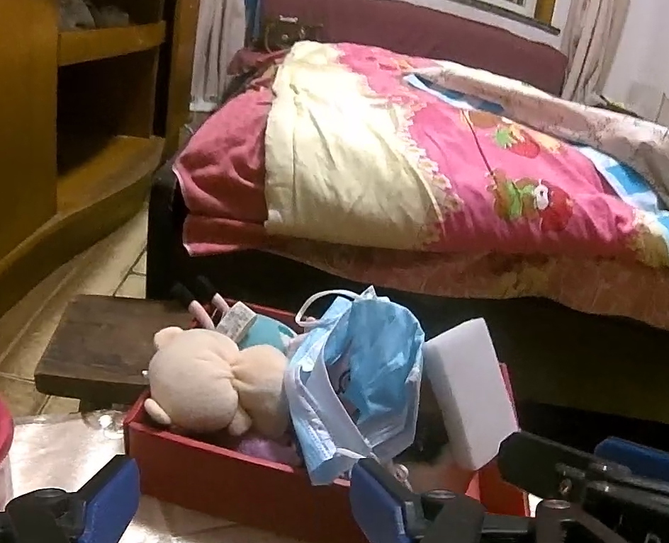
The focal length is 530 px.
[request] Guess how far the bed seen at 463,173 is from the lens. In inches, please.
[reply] 22.7 in
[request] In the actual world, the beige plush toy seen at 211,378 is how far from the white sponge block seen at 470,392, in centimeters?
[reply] 17.8 cm
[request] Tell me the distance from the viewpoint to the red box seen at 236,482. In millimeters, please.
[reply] 322 mm
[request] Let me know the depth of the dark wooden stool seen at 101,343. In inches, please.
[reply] 19.6 in
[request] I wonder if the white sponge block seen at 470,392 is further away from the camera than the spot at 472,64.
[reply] nope
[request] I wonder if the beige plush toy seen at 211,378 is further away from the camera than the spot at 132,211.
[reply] nope
